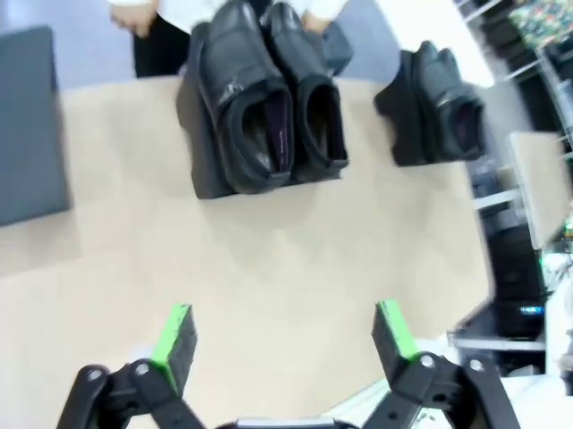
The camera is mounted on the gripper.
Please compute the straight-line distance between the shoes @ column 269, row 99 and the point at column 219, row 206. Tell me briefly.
~182 mm
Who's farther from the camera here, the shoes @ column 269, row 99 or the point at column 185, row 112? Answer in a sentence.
I'd go with the point at column 185, row 112.
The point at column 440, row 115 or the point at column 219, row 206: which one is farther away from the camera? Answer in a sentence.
The point at column 440, row 115, it's more distant.
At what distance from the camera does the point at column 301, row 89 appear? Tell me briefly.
Around 360 mm.
